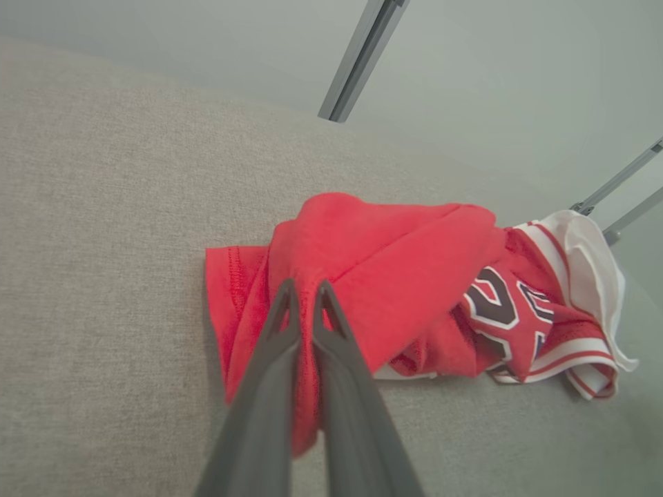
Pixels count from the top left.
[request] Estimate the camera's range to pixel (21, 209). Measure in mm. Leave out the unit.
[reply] 163
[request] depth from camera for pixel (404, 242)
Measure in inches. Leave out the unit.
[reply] 6.3
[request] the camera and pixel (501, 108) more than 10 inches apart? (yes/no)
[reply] yes
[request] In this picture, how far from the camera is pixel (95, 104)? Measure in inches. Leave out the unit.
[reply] 9.6
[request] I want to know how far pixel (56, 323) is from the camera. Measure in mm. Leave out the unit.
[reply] 138
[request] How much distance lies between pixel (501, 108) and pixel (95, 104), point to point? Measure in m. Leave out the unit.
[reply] 0.849
